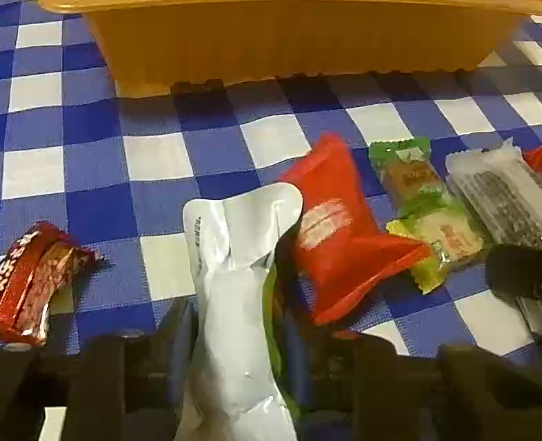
Q: Of the two, the point at 7,153 and the point at 87,73, which one is farther back?
A: the point at 87,73
Q: Of the two, the point at 539,163 and the point at 427,254, which one is farther back?
A: the point at 539,163
Q: How far is the point at 420,116 from where the picture was taken? (in m) Roughly is fine.
A: ~0.26 m
Q: what depth is the point at 109,79 at
(in m) Roughly is fine.
A: ~0.25 m
Q: Report the depth value at the point at 369,62. (in m) Roughly is fine.
A: ~0.26 m
